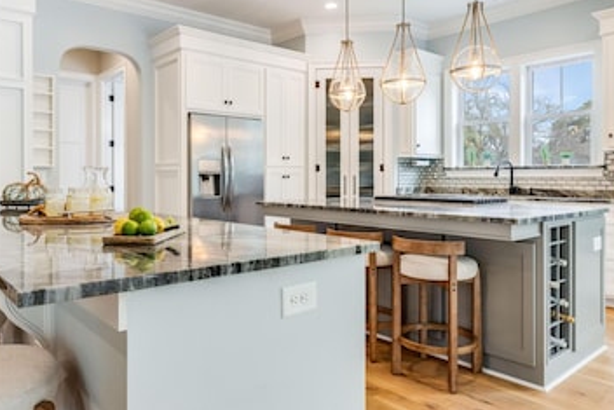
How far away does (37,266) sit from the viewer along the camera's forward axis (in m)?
1.16

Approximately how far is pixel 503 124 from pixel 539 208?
8.81ft

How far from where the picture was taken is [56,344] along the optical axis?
152cm

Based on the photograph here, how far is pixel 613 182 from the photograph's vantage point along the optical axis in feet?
15.0

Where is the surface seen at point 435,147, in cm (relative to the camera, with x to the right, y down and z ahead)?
(145, -67, 566)

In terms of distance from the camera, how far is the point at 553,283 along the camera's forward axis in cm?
275

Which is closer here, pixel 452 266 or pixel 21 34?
pixel 452 266

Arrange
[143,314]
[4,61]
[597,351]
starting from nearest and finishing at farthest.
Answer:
1. [143,314]
2. [597,351]
3. [4,61]

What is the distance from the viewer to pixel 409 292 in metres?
3.25

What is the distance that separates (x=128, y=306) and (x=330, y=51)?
487cm

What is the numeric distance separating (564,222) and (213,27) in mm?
4151

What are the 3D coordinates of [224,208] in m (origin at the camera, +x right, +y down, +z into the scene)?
(-0.81, 0.02, 4.83)

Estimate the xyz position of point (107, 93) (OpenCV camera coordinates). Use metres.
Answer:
(-2.50, -1.40, 6.05)

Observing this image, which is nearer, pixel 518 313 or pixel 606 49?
pixel 518 313

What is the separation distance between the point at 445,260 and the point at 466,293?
1.49 feet

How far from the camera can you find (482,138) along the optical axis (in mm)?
5602

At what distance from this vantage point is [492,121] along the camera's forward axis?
5.49 metres

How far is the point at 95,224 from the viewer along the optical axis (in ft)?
7.05

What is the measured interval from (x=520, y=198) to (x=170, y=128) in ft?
11.4

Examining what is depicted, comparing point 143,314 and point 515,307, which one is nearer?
point 143,314

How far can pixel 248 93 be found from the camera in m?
5.03

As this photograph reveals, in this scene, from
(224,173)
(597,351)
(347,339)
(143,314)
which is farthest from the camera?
(224,173)

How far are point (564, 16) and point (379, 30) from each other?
72.1 inches
